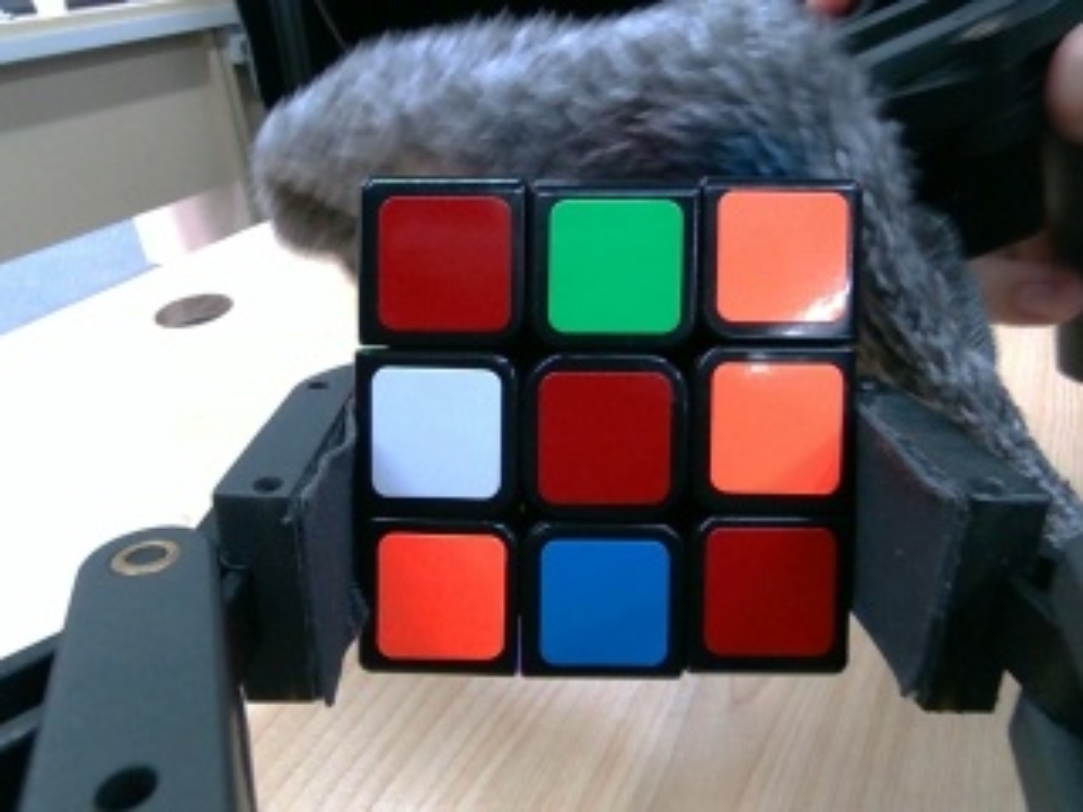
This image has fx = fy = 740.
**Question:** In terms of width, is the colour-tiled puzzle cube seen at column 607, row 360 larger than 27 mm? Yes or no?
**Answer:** Yes.

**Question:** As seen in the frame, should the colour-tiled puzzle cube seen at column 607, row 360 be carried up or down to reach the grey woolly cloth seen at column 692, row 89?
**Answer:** up

